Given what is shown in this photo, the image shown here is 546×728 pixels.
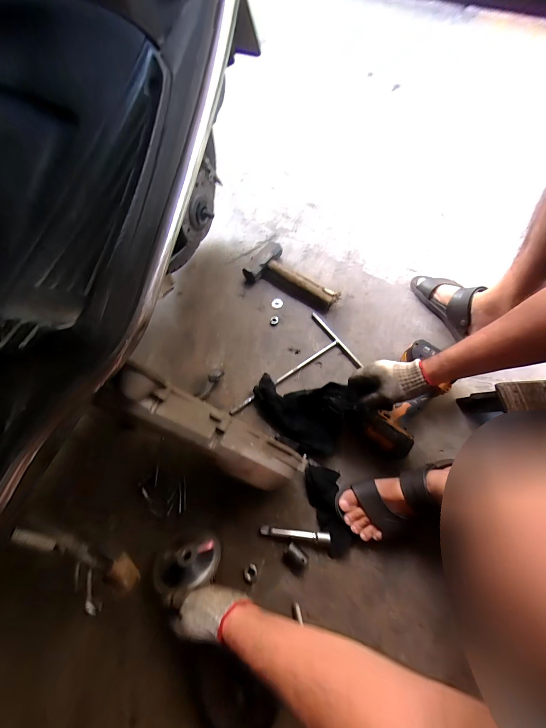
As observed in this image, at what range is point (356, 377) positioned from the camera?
1.631 feet

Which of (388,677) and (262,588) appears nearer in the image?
(388,677)

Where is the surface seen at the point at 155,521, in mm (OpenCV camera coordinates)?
(-227, 304, 539)

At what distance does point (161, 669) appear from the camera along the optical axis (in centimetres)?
46.1

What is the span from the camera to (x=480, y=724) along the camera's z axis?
0.21 meters

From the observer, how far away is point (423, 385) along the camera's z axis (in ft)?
1.42

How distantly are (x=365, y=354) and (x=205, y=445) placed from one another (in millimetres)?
445

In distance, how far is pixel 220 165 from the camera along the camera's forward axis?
45.12 inches

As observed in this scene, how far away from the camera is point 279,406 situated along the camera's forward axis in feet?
1.94

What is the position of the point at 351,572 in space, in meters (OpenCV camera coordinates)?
(0.140, 0.369, 0.495)

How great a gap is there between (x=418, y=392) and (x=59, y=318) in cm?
46.6

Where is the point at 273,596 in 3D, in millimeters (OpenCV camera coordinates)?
(2, 403, 484)

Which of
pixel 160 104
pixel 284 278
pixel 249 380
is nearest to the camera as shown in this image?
pixel 160 104

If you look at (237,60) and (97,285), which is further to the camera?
(237,60)

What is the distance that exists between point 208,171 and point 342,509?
0.69 metres

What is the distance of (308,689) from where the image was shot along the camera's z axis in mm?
265

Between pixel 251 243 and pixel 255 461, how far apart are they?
67.7cm

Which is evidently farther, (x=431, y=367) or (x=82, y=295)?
(x=431, y=367)

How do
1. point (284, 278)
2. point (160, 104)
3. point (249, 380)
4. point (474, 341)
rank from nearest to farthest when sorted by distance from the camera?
1. point (160, 104)
2. point (474, 341)
3. point (249, 380)
4. point (284, 278)

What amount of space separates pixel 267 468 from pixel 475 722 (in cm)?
28.6

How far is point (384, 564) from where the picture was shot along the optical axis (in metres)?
0.49

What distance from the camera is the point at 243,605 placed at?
37.2 cm

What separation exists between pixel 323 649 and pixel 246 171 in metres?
1.39
